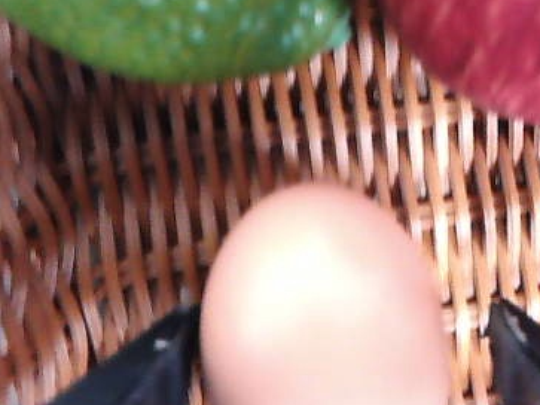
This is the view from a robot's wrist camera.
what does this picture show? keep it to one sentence a close-up of a brown woven basket with a smooth, pale pinkish-brown egg-shaped object in front, and part of a green item and part of a red item along the top edge.
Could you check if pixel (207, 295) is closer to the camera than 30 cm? Yes.
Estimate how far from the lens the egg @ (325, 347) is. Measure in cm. 10.5 cm.
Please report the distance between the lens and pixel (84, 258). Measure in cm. 14.4 cm.
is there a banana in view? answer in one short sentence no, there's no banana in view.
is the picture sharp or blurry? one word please blurry
